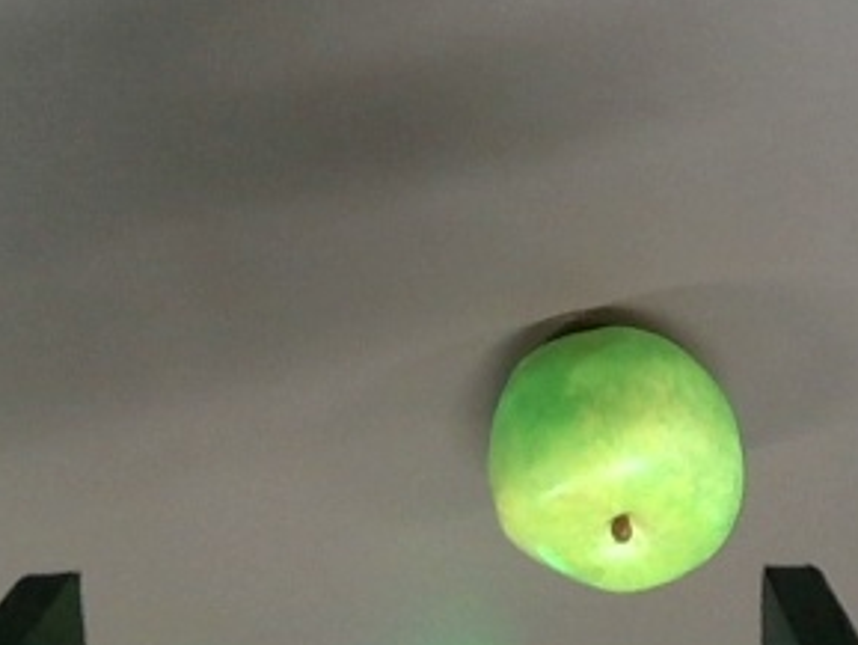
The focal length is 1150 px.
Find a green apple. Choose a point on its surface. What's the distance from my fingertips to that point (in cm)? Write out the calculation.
Where the fingertips would meet: at (424, 590), depth ~ 16.4 cm
Green apple: at (616, 459), depth ~ 34.7 cm
Ahead = object depth - fingertip depth = 34.7 - 16.4 = 18.3 cm
Right of the fingertips ~ 4.6 cm
Down from the fingertips ~ 2.7 cm
Distance = sqrt(ahead**2 + right**2 + down**2) = sqrt(18.3**2 + 4.6**2 + 2.7**2) = 19.1 cm
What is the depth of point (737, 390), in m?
0.416
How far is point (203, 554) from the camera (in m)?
0.451
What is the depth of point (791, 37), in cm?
33.9
